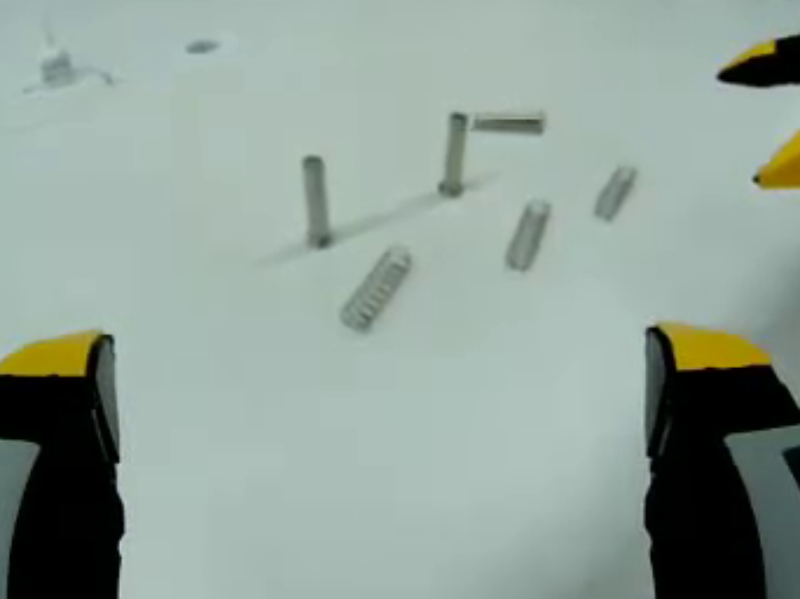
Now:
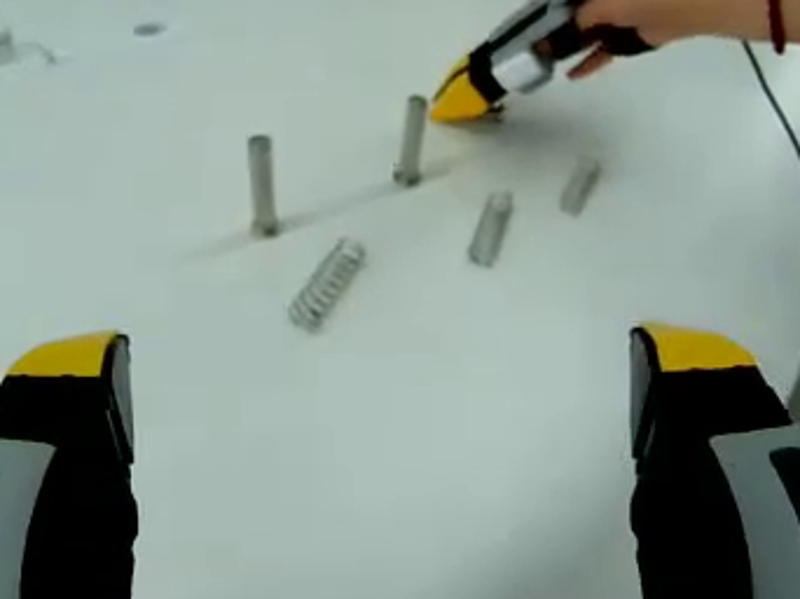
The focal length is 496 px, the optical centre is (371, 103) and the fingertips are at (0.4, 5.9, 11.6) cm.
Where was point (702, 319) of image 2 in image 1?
[722, 318]
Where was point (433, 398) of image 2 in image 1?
[471, 394]
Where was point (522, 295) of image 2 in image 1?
[559, 298]
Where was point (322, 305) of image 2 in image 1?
[372, 309]
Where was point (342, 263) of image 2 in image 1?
[390, 270]
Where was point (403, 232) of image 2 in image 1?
[447, 240]
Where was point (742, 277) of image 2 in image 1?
[764, 275]
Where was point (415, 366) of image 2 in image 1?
[455, 364]
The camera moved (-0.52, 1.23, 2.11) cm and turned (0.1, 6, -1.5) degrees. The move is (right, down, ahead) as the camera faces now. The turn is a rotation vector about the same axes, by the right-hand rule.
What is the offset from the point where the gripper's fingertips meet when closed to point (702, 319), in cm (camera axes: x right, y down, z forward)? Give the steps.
Same point in image 1: (722, 318)
Lens distortion: too large to triangulate
Depth by eye ≈ 21.2 cm
Right of the camera ≈ 18.5 cm
Down from the camera ≈ 12.1 cm
Offset = (right, down, depth) - fingertips = (18.5, 12.1, 21.2) - (0.4, 5.9, 11.6) = (18.1, 6.2, 9.6) cm
Between the fingers? no
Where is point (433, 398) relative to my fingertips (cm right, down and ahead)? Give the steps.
Same point in image 1: (471, 394)
Lens distortion: too large to triangulate
Depth by eye ≈ 18.0 cm
Right of the camera ≈ 2.6 cm
Down from the camera ≈ 12.4 cm
Offset = (right, down, depth) - fingertips = (2.6, 12.4, 18.0) - (0.4, 5.9, 11.6) = (2.2, 6.5, 6.4) cm
Between the fingers? no
